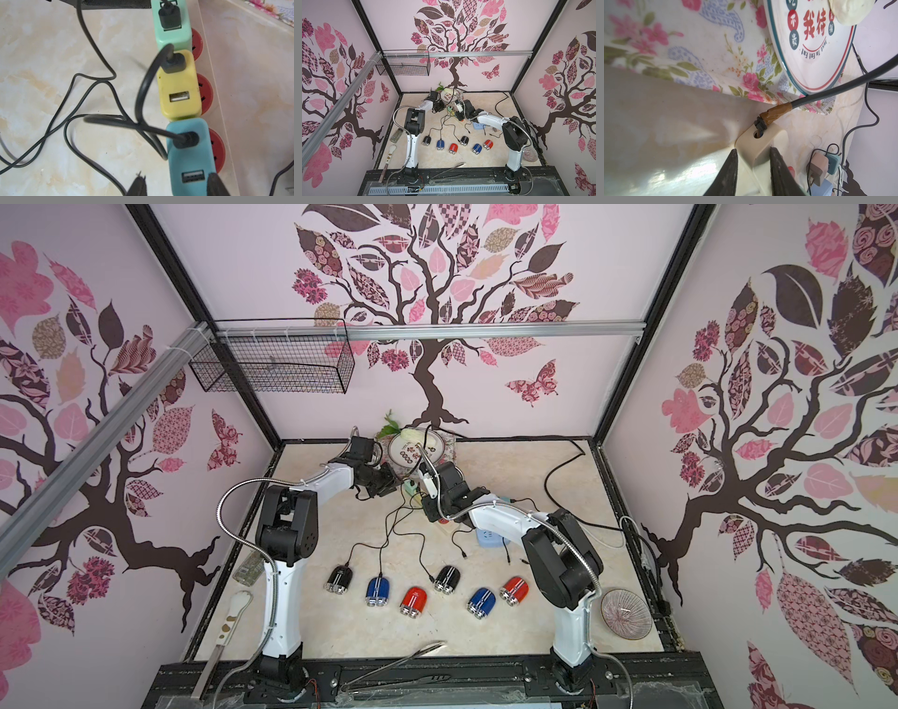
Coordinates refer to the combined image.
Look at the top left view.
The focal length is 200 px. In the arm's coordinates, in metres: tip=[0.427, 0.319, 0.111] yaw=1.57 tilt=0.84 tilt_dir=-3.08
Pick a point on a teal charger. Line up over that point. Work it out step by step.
Teal charger: pixel (188, 158)
Spot straight below the gripper: (179, 183)
Offset right in the image ≈ 0.005 m
Offset up in the image ≈ 0.012 m
Image right, in the arm's axes = (cos(yaw), sin(yaw)) = (cos(1.57), sin(1.57)) = (0.001, 1.000)
Image up, in the arm's axes = (-sin(yaw), cos(yaw)) = (-1.000, 0.001)
Move = offset right · image right + offset up · image up = 0.005 · (0.001, 1.000) + 0.012 · (-1.000, 0.001) = (-0.012, 0.005) m
Target = tip + move = (0.427, 0.319) + (-0.012, 0.005) = (0.415, 0.324) m
Distance to move = √((-0.012)² + 0.005²) = 0.013 m
Lined up already (within 0.02 m)? 0.013 < 0.02, so yes
